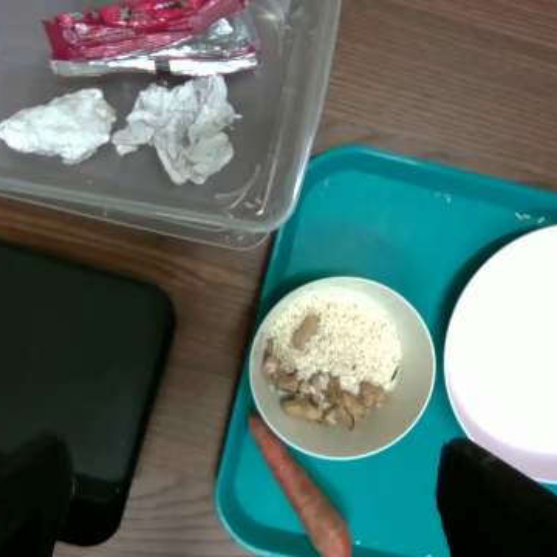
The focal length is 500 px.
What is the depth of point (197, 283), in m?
0.363
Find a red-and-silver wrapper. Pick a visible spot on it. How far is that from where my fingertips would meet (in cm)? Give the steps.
Where the fingertips would meet: pixel (252, 458), depth ≈ 9.5 cm
Red-and-silver wrapper: pixel (181, 37), depth ≈ 30.9 cm
Forward = object depth − fingertip depth = 30.9 − 9.5 = 21.4 cm
Right of the fingertips ≈ -4.5 cm
Down from the fingertips ≈ -18.3 cm
Straight-line distance = √(forward² + right² + down²) = √(21.4² + (-4.5)² + (-18.3)²) = 28.5 cm
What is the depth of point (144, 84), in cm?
33.5
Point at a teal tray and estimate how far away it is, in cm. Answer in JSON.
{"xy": [401, 222], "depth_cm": 36.1}
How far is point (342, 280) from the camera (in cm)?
32.4
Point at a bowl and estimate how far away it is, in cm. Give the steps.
Pixel: (333, 443)
Edge pixels: (249, 368), (435, 368)
Size in pixels = 435 − 249 = 186 px
True size ≈ 12.0 cm
Depth = focal length × true size ÷ size in pixels = 500 × 12.0 ÷ 186 = 32.3 cm
